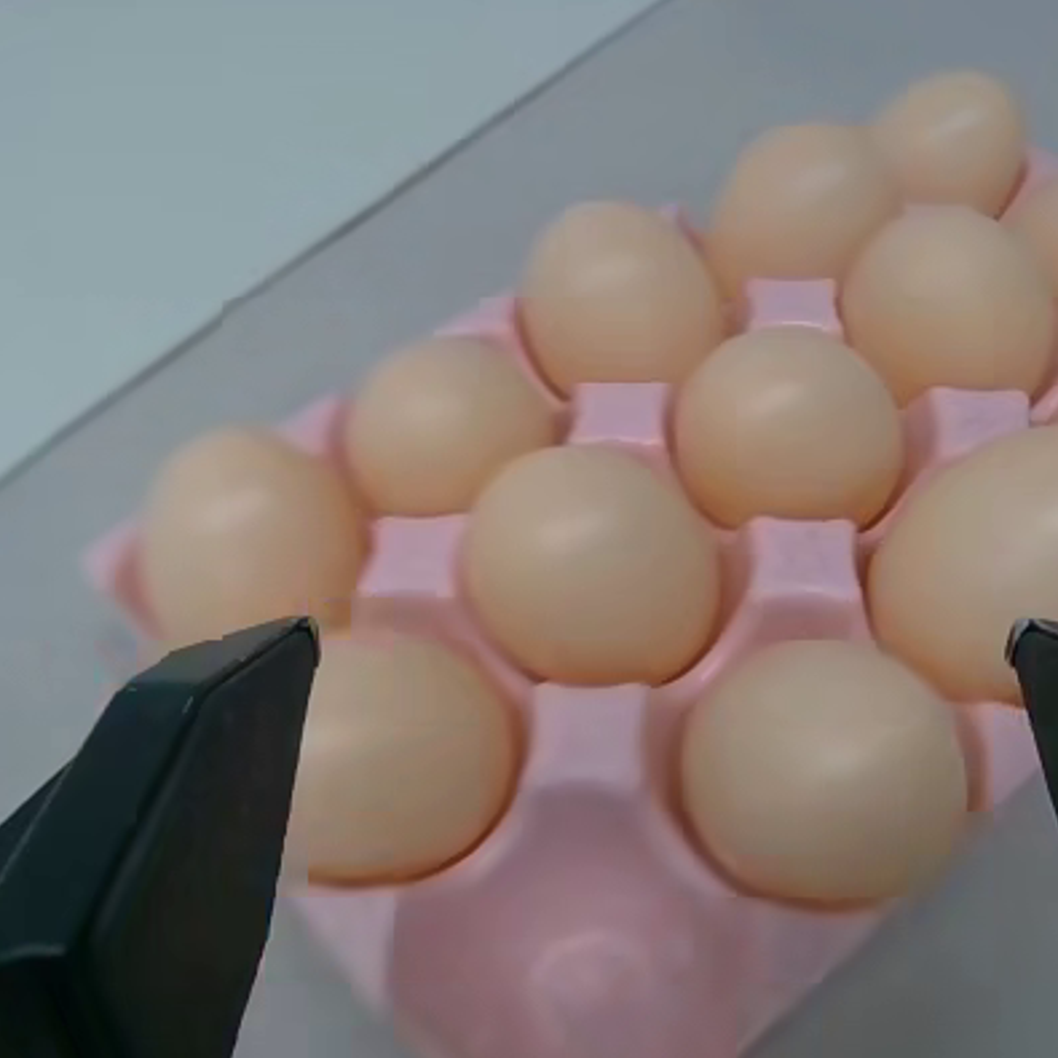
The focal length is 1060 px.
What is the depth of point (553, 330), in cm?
20.3
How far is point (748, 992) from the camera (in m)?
0.14
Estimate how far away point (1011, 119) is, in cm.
23.5
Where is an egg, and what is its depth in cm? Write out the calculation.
Pixel: (593, 558)
Endpoints: (464, 566), (719, 566)
Apparent span = 719 − 464 = 255 px
Actual span ≈ 4.1 cm
Distance from the camera = focal length × actual span ÷ apparent span = 1060 × 4.1 ÷ 255 = 17.0 cm
